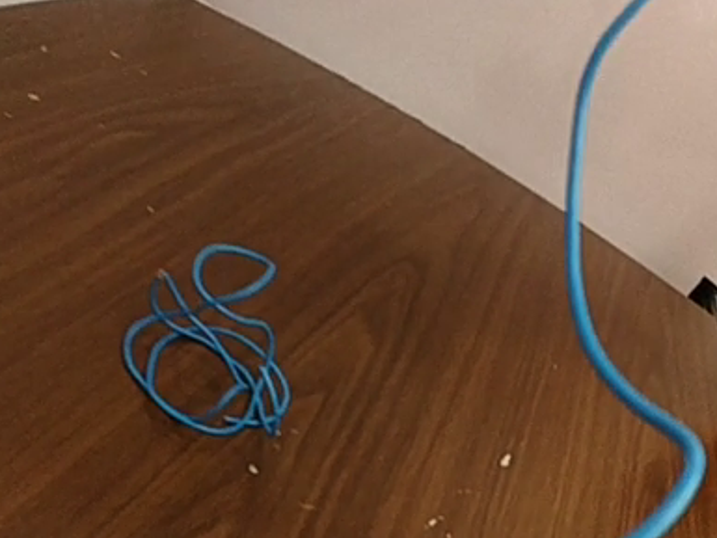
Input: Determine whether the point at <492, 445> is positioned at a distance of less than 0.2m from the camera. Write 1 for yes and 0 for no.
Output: 0
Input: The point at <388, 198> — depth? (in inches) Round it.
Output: 18
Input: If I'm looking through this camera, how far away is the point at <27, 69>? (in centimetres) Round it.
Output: 39
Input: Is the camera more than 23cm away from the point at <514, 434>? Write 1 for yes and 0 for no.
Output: 1
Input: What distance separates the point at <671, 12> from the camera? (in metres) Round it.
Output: 0.53
